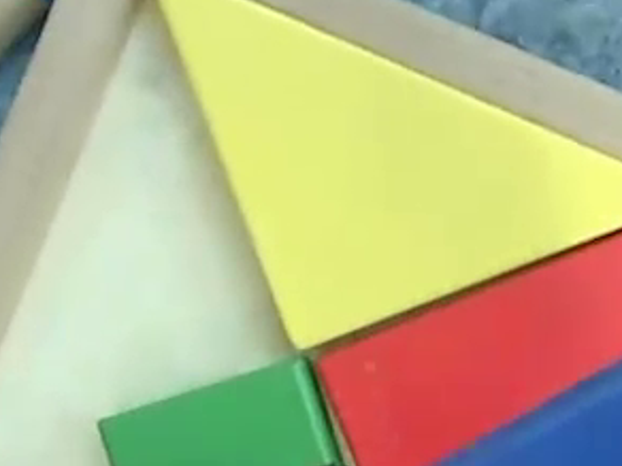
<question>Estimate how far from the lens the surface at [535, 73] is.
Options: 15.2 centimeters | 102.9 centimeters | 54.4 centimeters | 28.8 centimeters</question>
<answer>15.2 centimeters</answer>
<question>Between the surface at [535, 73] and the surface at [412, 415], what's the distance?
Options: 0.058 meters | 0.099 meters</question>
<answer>0.058 meters</answer>
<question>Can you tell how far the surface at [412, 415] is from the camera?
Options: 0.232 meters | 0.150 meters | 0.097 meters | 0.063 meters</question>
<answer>0.150 meters</answer>
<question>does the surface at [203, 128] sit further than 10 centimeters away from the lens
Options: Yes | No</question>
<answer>Yes</answer>
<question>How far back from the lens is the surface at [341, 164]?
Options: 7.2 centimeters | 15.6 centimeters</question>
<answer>15.6 centimeters</answer>
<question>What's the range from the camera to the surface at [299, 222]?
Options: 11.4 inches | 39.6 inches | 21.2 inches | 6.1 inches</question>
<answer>6.1 inches</answer>
